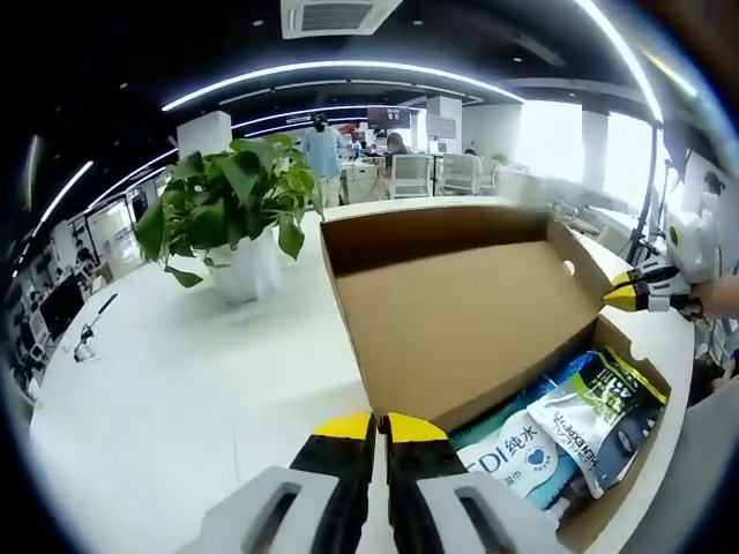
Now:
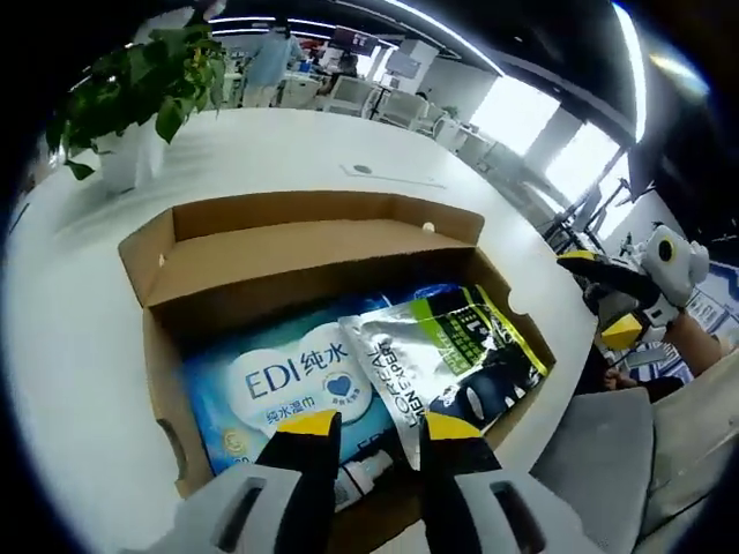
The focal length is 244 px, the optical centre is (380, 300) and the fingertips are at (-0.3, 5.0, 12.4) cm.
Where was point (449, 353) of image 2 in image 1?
[602, 410]
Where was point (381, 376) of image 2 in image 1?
[565, 442]
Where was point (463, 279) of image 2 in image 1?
[596, 344]
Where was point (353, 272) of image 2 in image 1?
[534, 369]
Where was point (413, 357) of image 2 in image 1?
[580, 420]
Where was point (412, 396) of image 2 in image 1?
[586, 449]
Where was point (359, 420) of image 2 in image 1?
[552, 477]
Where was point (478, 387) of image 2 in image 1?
[625, 428]
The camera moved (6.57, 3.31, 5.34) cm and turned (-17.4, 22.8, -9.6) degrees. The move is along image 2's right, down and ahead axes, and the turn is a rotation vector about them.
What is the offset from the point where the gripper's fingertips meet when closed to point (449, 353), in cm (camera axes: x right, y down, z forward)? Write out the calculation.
Same point in image 1: (602, 410)
Lens distortion: too large to triangulate
Estimated depth ≈ 17.8 cm
Right of the camera ≈ 5.2 cm
Down from the camera ≈ 4.0 cm
Offset = (right, down, depth) − fingertips = (5.2, 4.0, 17.8) − (-0.3, 5.0, 12.4) = (5.5, -1.0, 5.4) cm
Is that point where the fingertips would close? no
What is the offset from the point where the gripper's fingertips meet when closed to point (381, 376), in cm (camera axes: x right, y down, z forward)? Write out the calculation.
Same point in image 1: (565, 442)
Lens distortion: too large to triangulate
Estimated depth ≈ 15.4 cm
Right of the camera ≈ 0.0 cm
Down from the camera ≈ 5.0 cm
Offset = (right, down, depth) − fingertips = (0.0, 5.0, 15.4) − (-0.3, 5.0, 12.4) = (0.3, 0.0, 3.0) cm
Is that point where the fingertips would close? no
